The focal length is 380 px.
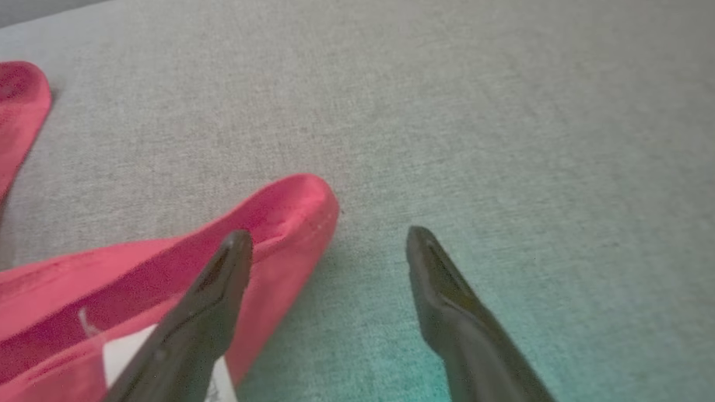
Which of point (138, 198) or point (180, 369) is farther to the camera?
point (138, 198)

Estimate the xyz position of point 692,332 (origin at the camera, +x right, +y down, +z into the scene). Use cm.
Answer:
(10.5, 4.1, 12.5)

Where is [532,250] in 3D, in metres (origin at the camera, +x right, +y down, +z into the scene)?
(0.060, 0.017, 0.137)

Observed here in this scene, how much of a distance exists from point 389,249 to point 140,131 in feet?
0.403

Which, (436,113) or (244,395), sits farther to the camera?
(436,113)

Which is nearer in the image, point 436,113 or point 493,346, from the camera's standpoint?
point 493,346

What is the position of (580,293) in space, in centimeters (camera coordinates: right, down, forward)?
(7.3, 3.0, 13.0)

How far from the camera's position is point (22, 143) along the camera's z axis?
15.9cm

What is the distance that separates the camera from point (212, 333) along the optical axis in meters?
0.076

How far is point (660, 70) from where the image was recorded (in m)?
0.188

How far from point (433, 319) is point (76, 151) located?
16.7 cm

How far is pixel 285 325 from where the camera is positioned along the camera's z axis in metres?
0.122

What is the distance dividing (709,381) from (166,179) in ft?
0.646

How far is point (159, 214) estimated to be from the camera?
5.56 inches

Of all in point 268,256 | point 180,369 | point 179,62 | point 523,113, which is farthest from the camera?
point 179,62

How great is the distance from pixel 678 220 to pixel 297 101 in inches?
6.11

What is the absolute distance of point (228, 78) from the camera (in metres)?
0.184

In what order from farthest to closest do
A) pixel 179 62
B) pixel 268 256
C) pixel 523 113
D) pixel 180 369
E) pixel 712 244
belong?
pixel 179 62 → pixel 523 113 → pixel 712 244 → pixel 268 256 → pixel 180 369

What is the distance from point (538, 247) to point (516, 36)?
0.118 metres

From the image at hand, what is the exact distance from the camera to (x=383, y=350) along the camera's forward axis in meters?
0.119

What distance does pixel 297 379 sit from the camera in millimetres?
114

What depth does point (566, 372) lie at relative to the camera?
0.118m

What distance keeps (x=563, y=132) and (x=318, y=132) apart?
4.00 inches
